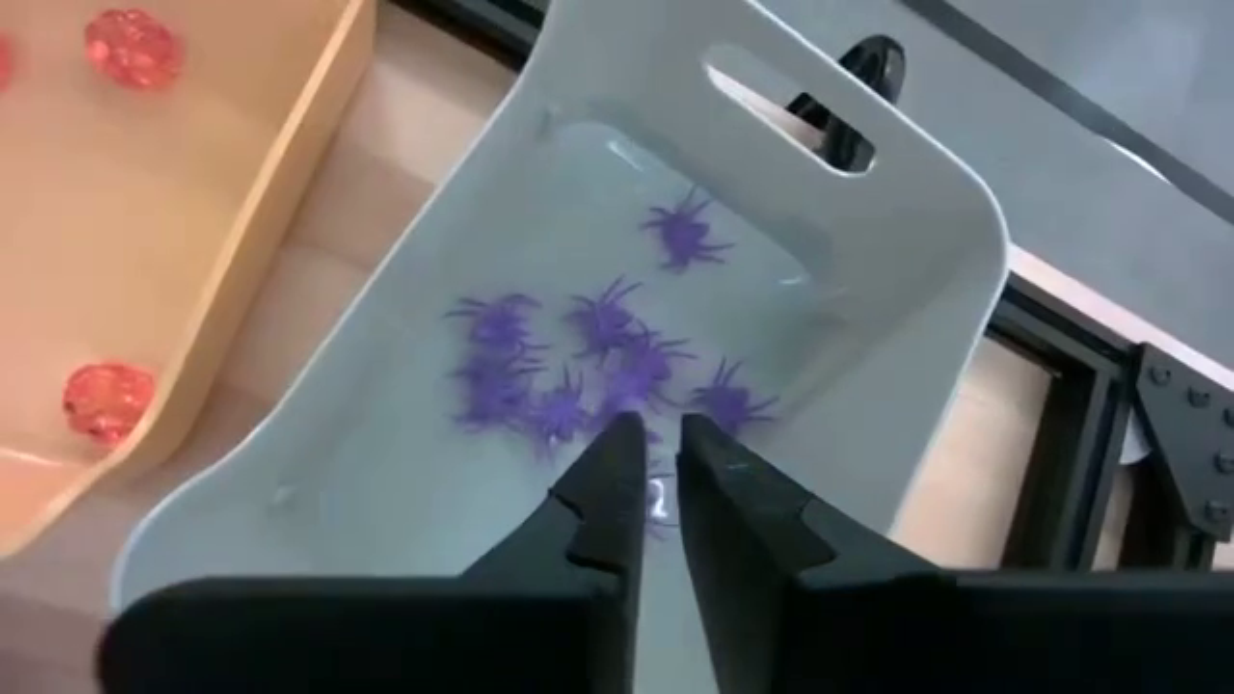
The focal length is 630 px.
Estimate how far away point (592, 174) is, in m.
0.223
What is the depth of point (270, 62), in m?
0.203
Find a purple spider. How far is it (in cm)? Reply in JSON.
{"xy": [722, 398], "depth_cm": 22.4}
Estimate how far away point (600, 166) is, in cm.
22.4
